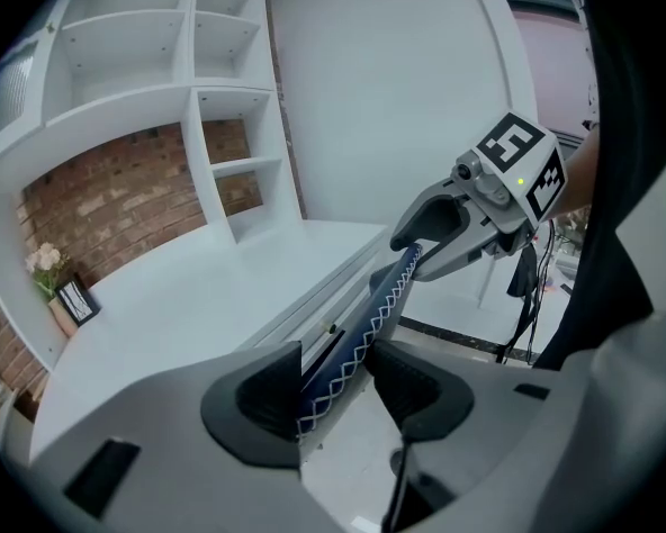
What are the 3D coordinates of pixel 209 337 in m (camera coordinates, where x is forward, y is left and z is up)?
(0.199, 0.173, -0.101)

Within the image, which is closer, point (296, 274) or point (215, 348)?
point (215, 348)

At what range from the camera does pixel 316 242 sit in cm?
43.4

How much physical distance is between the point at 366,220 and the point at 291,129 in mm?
703

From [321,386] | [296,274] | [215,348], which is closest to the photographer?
[321,386]

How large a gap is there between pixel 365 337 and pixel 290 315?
0.572 ft

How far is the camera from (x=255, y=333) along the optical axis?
20.4 cm

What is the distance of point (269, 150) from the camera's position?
55.7 cm

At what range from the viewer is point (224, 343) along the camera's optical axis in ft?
0.62

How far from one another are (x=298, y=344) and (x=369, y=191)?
816 millimetres

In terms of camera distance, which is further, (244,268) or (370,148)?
(370,148)

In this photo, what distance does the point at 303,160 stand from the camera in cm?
88.9

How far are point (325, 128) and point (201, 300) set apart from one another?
2.971ft

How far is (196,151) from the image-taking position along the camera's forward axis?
14.06 inches

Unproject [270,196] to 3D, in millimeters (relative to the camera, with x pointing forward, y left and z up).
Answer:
(683, 273, 306)

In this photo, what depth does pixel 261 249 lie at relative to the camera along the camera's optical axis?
1.456 feet

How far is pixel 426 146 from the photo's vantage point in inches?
20.36

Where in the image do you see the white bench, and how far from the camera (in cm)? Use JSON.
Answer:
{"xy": [194, 303], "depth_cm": 27.0}
